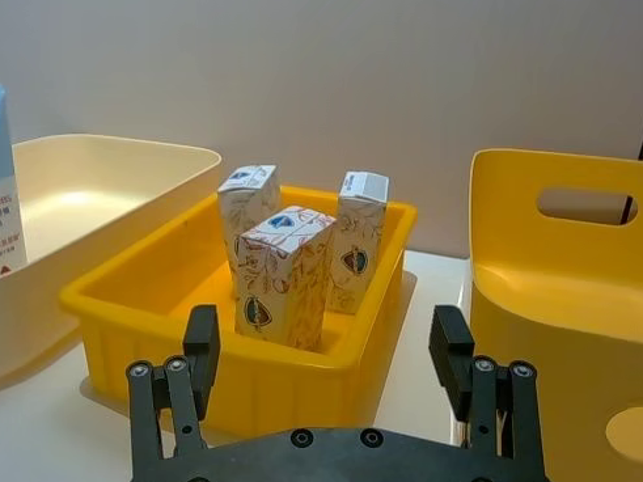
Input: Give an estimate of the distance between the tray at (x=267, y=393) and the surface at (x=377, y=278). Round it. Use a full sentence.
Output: The distance from the tray at (x=267, y=393) to the surface at (x=377, y=278) is 0.10 m.
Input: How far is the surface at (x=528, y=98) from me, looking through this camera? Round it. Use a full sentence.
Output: The z-distance from the camera to the surface at (x=528, y=98) is 0.45 m.
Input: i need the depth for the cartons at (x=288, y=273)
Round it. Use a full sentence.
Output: The distance between the lens and the cartons at (x=288, y=273) is 0.29 m.
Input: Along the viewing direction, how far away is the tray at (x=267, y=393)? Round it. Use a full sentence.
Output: Seen from the camera, the tray at (x=267, y=393) lies at a depth of 0.27 m.
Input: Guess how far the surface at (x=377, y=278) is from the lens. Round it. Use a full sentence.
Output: From the look of it, the surface at (x=377, y=278) is 0.33 m from the camera.
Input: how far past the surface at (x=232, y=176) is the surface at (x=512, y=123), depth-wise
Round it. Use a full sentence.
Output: Along the optical axis, the surface at (x=512, y=123) lies beyond the surface at (x=232, y=176) by 0.06 m.
